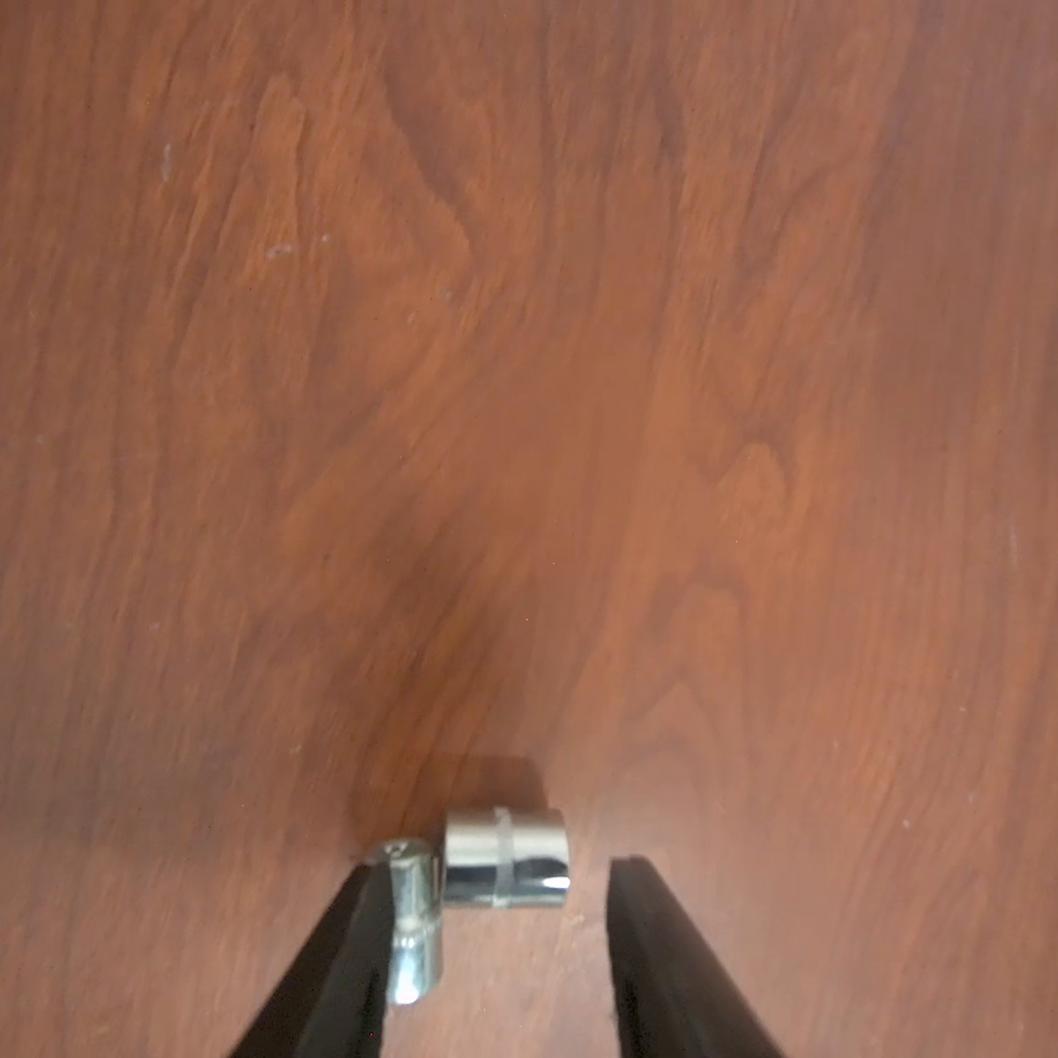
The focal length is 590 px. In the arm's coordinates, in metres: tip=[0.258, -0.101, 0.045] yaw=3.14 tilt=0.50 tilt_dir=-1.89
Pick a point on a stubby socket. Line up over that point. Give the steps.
Stubby socket: pixel (506, 858)
Going straight down, the gripper lands at: (490, 817)
Gap right in the picture ≈ 0.003 m
Gap up in the picture ≈ -0.006 m
Picture right, in the arm's axes = (cos(yaw), sin(yaw)) = (cos(3.14), sin(3.14)) = (-1.000, 0.002)
Picture up, in the arm's axes = (-sin(yaw), cos(yaw)) = (-0.002, -1.000)
Move = gap right × picture right + gap up × picture up = 0.003 × (-1.000, 0.002) + (-0.006) × (-0.002, -1.000) = (-0.003, 0.006) m
Target = tip + move = (0.258, -0.101) + (-0.003, 0.006) = (0.255, -0.095) m
Length of the move = √((-0.003)² + 0.006²) = 0.007 m
Lined up before moving (within 0.02 m)? 0.007 < 0.02, so yes
